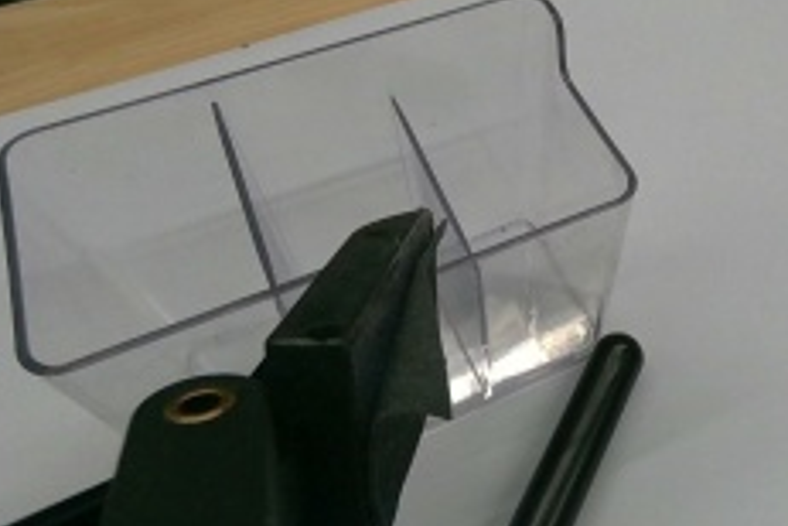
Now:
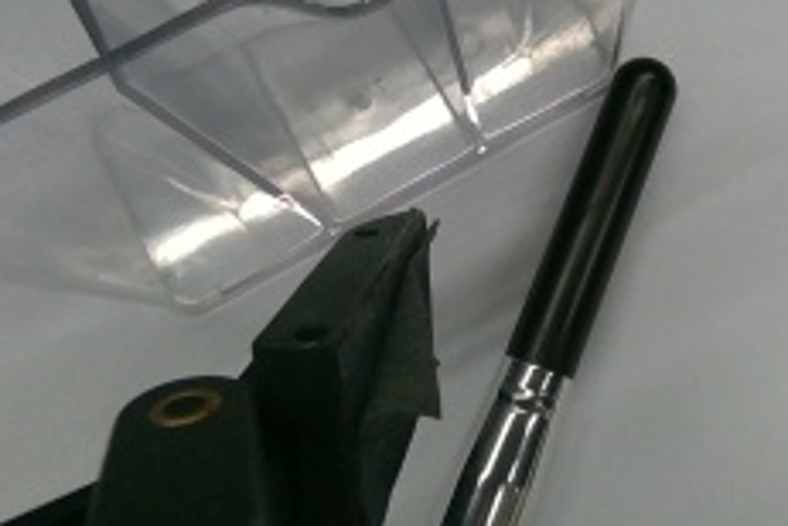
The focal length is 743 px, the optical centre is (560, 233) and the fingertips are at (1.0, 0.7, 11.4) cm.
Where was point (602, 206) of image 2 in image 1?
[581, 440]
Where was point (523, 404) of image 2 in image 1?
out of view
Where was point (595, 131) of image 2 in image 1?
[579, 384]
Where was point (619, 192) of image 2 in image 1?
[595, 432]
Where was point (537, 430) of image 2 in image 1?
out of view
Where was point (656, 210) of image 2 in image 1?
[623, 456]
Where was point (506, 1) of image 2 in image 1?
[519, 290]
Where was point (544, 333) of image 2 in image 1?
out of view
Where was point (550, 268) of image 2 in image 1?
[537, 487]
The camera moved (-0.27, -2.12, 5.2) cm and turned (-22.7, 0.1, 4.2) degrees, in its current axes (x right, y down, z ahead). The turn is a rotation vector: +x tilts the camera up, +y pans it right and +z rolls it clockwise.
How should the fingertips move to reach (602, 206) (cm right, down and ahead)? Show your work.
Same point in image 1: (581, 440)
Lens distortion: small
With the camera's turn undone = (581, 440) rotated by (22.7, -0.1, -4.2) degrees = (583, 138)
Parallax in y = 138 - 206 = -68 px
Pixels from centre = 138 - 233 = -95 px
Depth = (focal length × move down - pixels from centre × move ahead) / parallax = (743 × (-2.12) - (-95) × 5.2) / (-68) = (-1575.16 - (-494)) / (-68) = -1081.16 / (-68) = 15.9 cm
Right of the camera = (x - centre x) × depth / focal length = (602 - 560) × 15.9 / 743 = 0.9 cm
Down from the camera = (y - centre y) × depth / focal length = (206 - 233) × 15.9 / 743 = -0.6 cm
Offset = (right, down, depth) - fingertips = (0.9, -0.6, 15.9) - (1.0, 0.7, 11.4) = (-0.1, -1.3, 4.5) cm
Between the fingers? no
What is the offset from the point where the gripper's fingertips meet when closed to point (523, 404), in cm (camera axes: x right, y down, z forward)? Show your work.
Same point in image 1: out of view, so can't triangulate
Depth ≈ 15.8 cm
Right of the camera = (x - centre x) × depth / focal length = (523 - 560) × 15.8 / 743 = -0.8 cm
Down from the camera = (y - centre y) × depth / focal length = (404 - 233) × 15.8 / 743 = 3.6 cm
Offset = (right, down, depth) - fingertips = (-0.8, 3.6, 15.8) - (1.0, 0.7, 11.4) = (-1.8, 2.9, 4.4) cm
Between the fingers? no
